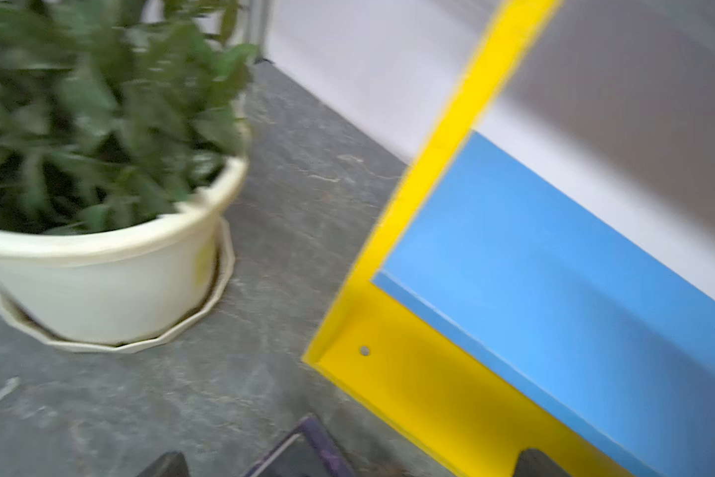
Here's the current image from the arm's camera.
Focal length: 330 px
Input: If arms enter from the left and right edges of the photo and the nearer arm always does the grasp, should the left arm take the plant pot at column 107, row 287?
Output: Yes
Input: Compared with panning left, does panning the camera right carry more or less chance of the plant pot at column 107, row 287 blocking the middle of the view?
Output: Less
